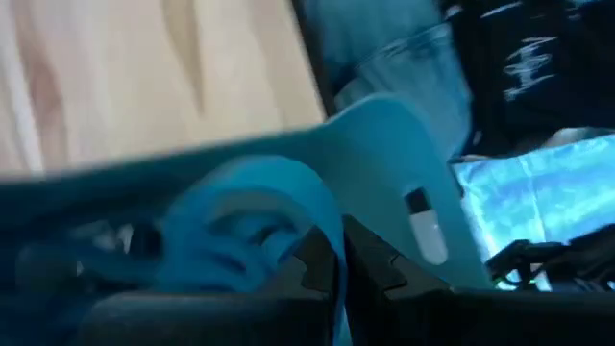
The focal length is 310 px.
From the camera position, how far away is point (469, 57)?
535 millimetres

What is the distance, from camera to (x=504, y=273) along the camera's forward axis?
414mm

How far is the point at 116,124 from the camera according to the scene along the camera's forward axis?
217 millimetres

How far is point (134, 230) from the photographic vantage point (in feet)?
0.67

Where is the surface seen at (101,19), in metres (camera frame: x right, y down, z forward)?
(-0.153, -0.115, 0.227)

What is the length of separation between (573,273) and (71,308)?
0.49 m

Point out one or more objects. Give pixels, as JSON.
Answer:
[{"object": "blue rubber band", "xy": [240, 226]}]

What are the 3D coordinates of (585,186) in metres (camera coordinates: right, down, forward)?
(1.576, 0.063, 1.757)

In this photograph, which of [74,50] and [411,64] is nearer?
[74,50]

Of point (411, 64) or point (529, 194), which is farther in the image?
point (529, 194)

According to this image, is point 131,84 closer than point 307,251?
No

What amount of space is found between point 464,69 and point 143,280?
1.878 ft

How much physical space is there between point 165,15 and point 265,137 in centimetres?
15.5

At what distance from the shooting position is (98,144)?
209mm

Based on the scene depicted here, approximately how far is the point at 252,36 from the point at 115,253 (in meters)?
0.22

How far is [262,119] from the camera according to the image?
0.28 metres

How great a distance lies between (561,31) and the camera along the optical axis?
491mm

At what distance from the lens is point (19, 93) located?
7.58 inches
